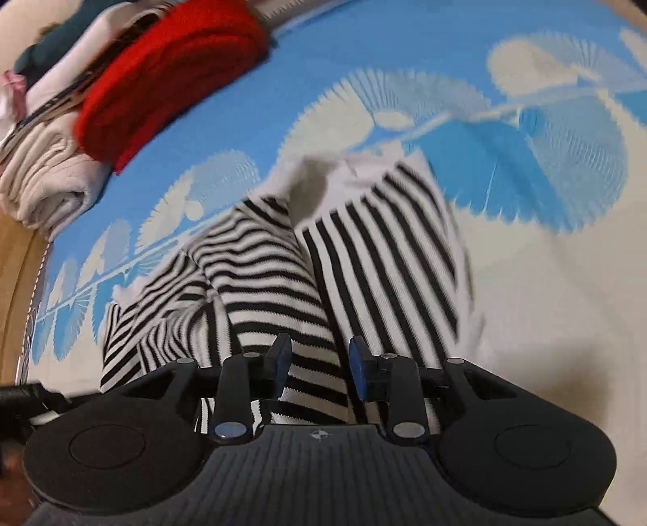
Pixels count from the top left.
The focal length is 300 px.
For the spot at [414, 131] versus the red folded garment located at [170, 77], the deeper object is the red folded garment located at [170, 77].
The estimated distance from the spot at [414, 131] to the red folded garment located at [170, 77] is 594 mm.
The camera is separated from the spot at [341, 331] by 225 mm.
The image puts the spot at [87, 114] at a depth of 519 mm.
Of the spot at [269, 104] and the spot at [471, 177], the one farther from the camera is the spot at [269, 104].
